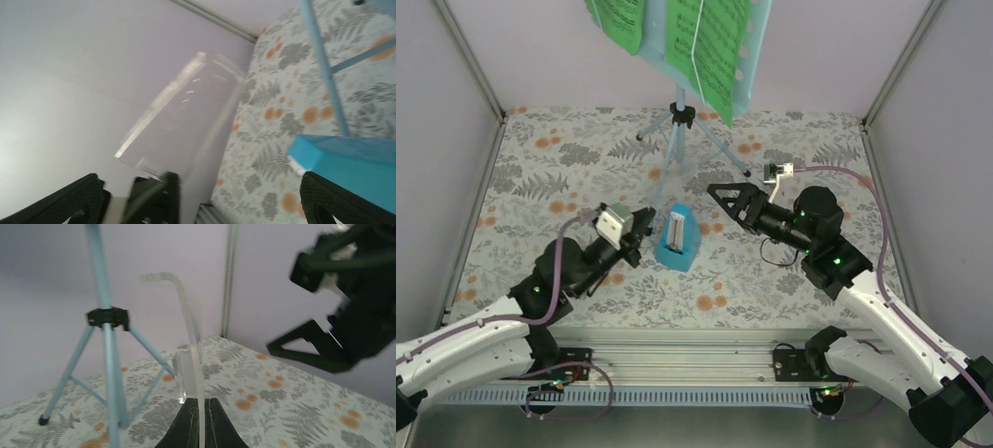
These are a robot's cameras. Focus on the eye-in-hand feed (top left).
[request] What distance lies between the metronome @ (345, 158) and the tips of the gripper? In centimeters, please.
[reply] 15.4 centimeters
